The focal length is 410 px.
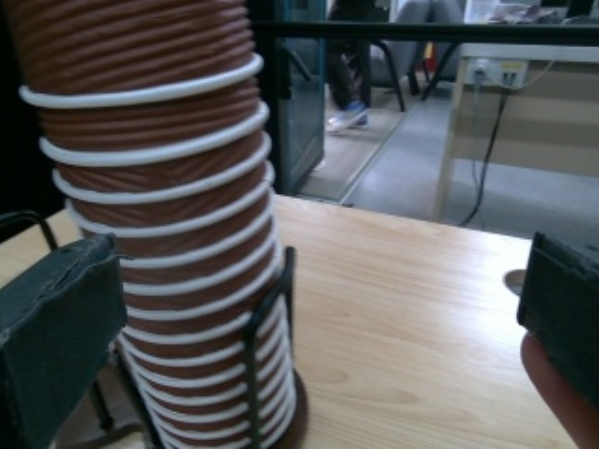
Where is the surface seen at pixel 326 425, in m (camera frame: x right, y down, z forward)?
(0.018, 0.132, 0.266)

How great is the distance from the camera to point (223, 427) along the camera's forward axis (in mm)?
206

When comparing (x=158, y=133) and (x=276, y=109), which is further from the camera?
(x=276, y=109)

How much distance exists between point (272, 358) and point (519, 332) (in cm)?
23.1

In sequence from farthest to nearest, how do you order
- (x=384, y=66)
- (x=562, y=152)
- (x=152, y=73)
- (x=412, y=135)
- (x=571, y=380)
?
(x=384, y=66), (x=412, y=135), (x=562, y=152), (x=152, y=73), (x=571, y=380)

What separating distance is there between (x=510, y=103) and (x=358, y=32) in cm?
62.3

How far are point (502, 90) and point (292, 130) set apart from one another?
2.724 ft

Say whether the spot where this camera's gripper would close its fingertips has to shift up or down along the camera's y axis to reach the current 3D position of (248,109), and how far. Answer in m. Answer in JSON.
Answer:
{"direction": "up", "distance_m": 0.049}

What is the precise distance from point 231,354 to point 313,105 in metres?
1.934

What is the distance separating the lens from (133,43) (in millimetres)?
120

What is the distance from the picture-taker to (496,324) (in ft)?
1.124

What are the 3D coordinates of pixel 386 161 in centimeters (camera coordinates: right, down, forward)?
(49.9, -36.1, 235.8)

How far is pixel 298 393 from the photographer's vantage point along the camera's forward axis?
270 mm

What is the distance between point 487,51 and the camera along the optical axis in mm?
1285

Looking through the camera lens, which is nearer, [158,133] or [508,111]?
[158,133]

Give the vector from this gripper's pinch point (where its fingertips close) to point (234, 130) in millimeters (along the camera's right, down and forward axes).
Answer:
(-28, -40, 31)

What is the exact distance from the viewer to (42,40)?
0.396 ft

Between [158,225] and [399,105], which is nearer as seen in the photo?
[158,225]

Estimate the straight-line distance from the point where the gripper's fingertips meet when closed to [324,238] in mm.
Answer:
346

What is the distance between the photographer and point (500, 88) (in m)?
1.327

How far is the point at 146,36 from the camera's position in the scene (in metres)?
0.120

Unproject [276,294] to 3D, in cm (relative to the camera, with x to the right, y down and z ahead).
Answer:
(-1.1, 3.2, 18.6)

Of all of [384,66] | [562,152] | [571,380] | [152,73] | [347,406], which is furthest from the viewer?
[384,66]

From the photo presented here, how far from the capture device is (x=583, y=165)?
4.419 ft

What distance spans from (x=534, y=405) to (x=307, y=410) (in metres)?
0.154

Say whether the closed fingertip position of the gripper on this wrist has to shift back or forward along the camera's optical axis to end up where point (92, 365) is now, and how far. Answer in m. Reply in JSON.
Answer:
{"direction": "back", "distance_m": 0.038}

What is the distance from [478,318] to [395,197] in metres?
1.674
